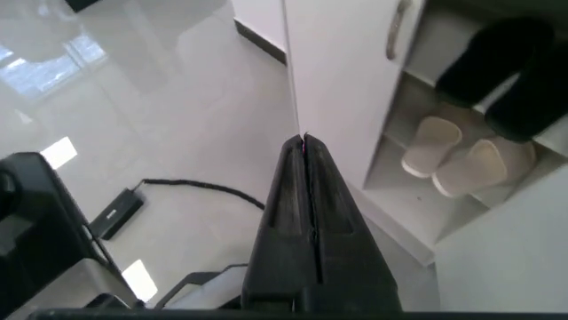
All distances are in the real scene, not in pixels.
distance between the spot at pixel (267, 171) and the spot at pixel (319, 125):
34.1 centimeters
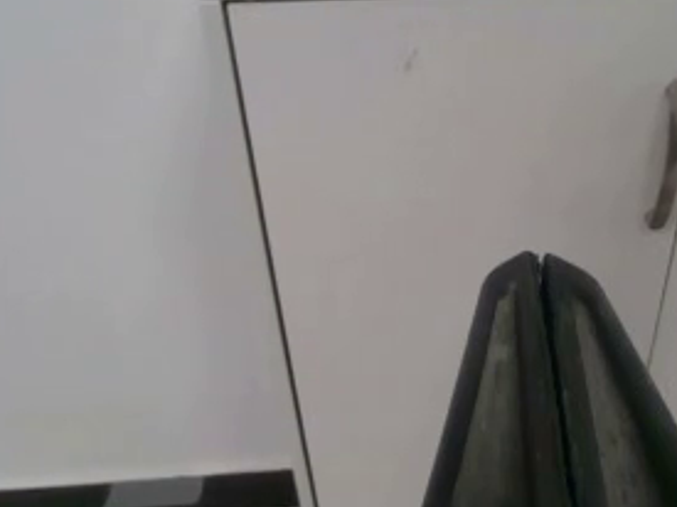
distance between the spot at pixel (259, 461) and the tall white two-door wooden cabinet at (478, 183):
61.9 centimeters
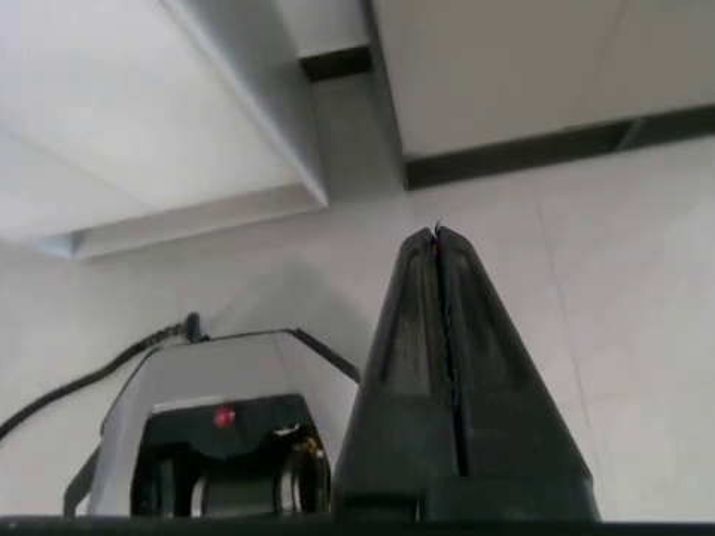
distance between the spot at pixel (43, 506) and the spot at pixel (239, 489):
53.5 centimeters
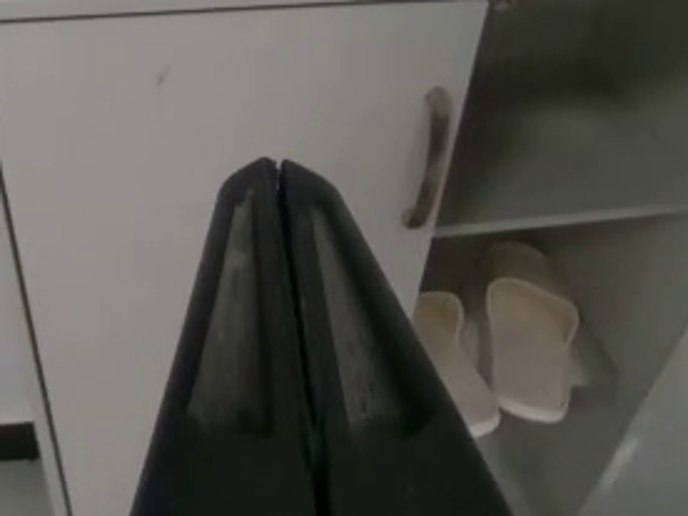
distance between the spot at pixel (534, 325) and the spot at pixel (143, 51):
49.1 centimeters
